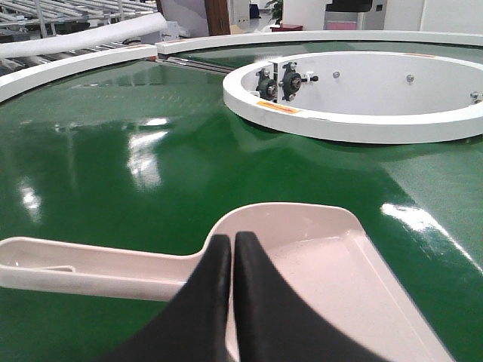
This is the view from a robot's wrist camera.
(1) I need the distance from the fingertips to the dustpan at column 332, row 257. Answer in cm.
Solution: 24.1cm.
